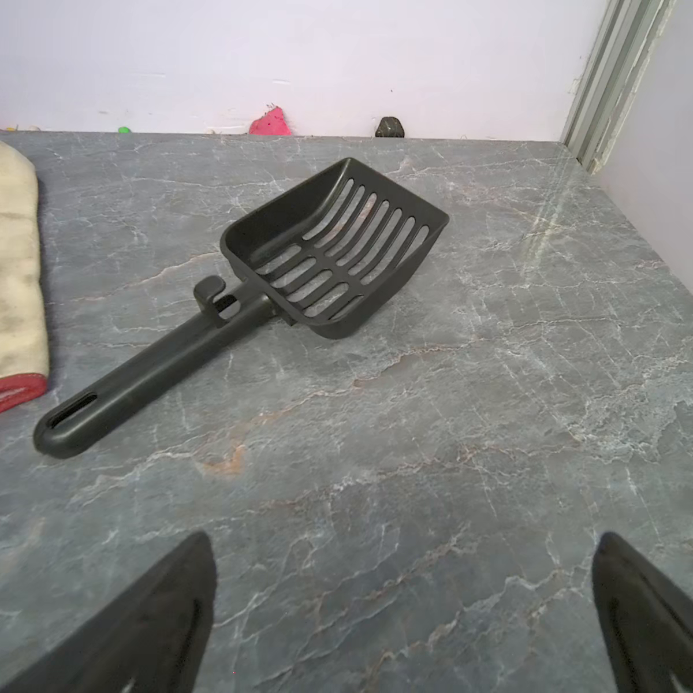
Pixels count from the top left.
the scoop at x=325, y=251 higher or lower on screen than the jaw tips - higher
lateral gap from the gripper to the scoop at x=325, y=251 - left 2.0 inches
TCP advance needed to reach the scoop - 7.8 inches
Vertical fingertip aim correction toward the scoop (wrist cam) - up
